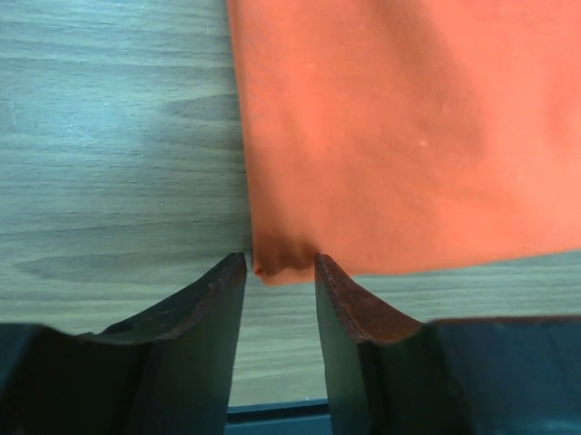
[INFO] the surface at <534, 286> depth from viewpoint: 21 cm.
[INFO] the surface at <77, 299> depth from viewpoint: 16 cm.
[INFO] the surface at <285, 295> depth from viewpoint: 18 cm.
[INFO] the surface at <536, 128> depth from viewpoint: 15 cm.
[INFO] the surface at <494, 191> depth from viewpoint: 16 cm.
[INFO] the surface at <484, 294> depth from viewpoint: 20 cm.
